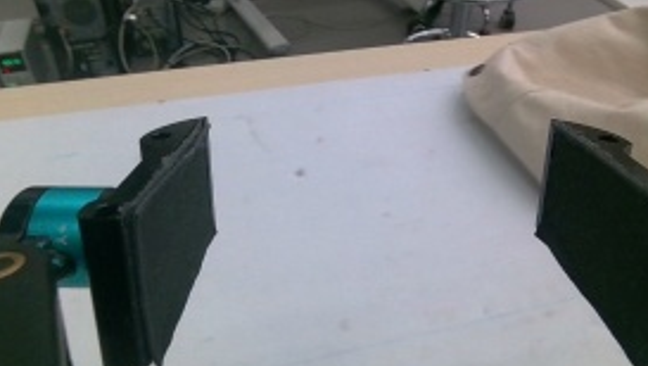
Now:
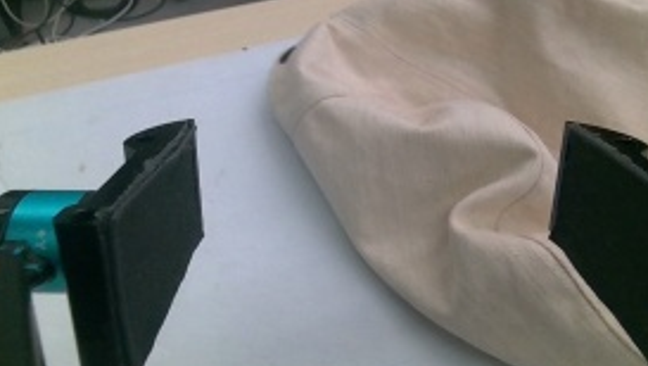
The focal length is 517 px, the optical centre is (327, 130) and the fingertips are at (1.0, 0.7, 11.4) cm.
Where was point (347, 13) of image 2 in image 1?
[527, 40]
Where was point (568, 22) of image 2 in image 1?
out of view
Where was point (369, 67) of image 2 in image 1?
[542, 83]
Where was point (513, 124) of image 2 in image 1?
out of view
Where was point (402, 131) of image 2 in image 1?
[605, 112]
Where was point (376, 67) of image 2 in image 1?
[549, 84]
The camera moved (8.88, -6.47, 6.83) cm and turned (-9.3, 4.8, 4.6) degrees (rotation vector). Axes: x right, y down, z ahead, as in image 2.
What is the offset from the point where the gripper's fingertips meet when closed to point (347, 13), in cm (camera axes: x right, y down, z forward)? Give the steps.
Same point in image 1: (527, 40)
Lens distortion: small
Corrected for the turn = (527, 40) rotated by (9.3, -4.8, -4.6) degrees = (475, -60)
Disparity in x = 475 - 347 = 128 px
Pixels from centre = 475 - 327 = 148 px
Depth = (focal length × move right - pixels from centre × move ahead) / disparity = (517 × 8.88 - 148 × 6.83) / 128 = (4590.96 - 1010.84) / 128 = 3580.12 / 128 = 28.0 cm
Right of the camera = (x - centre x) × depth / focal length = (347 - 327) × 28.0 / 517 = 1.1 cm
Down from the camera = (y - centre y) × depth / focal length = (13 - 130) × 28.0 / 517 = -6.3 cm
Offset = (right, down, depth) - fingertips = (1.1, -6.3, 28.0) - (1.0, 0.7, 11.4) = (0.1, -7.0, 16.6) cm
Between the fingers? no
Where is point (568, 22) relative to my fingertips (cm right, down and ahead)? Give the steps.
Same point in image 1: out of view, so can't triangulate
Depth ≈ 24.6 cm
Right of the camera = (x - centre x) × depth / focal length = (568 - 327) × 24.6 / 517 = 11.5 cm
Down from the camera = (y - centre y) × depth / focal length = (22 - 130) × 24.6 / 517 = -5.1 cm
Offset = (right, down, depth) - fingertips = (11.5, -5.1, 24.6) - (1.0, 0.7, 11.4) = (10.5, -5.8, 13.2) cm
Between the fingers? no
